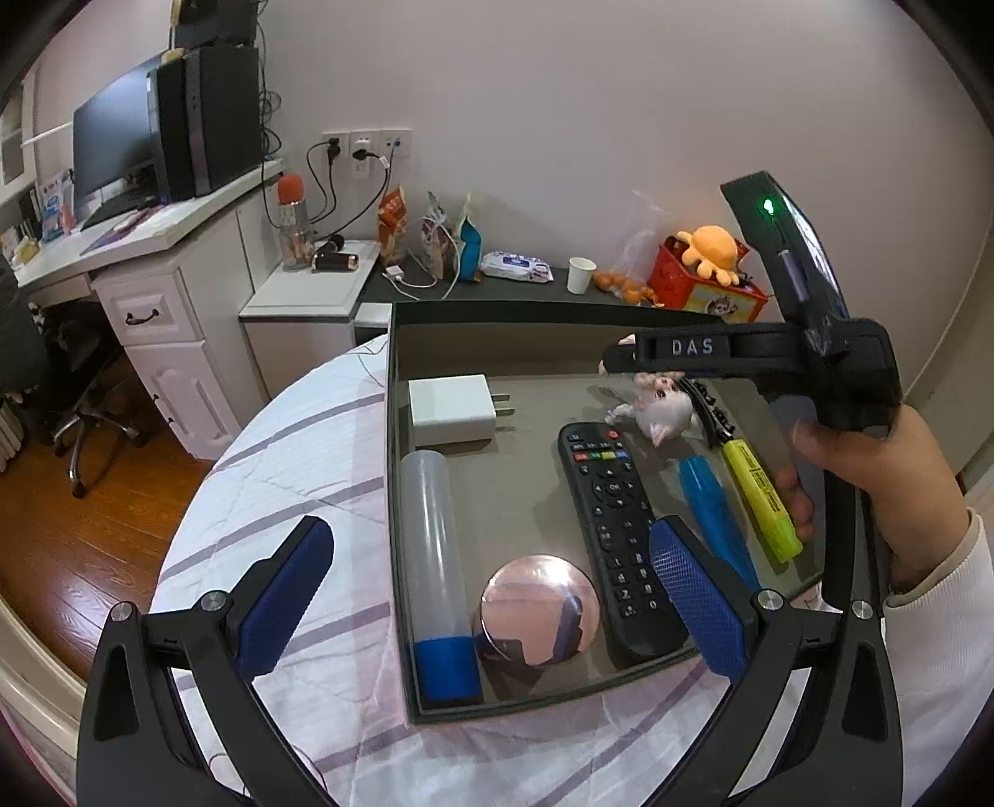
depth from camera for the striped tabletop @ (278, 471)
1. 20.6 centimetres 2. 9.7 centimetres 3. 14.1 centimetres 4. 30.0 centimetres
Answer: 1.
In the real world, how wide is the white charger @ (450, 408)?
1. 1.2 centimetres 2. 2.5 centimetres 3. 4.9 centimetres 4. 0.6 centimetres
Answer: 3.
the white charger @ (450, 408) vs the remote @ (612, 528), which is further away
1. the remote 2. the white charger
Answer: 2.
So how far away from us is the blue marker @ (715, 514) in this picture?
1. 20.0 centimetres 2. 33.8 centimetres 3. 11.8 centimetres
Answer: 1.
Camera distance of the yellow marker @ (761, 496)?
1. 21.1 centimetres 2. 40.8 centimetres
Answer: 1.
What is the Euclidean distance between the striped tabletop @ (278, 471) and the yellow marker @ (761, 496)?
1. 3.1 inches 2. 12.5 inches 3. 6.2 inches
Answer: 2.
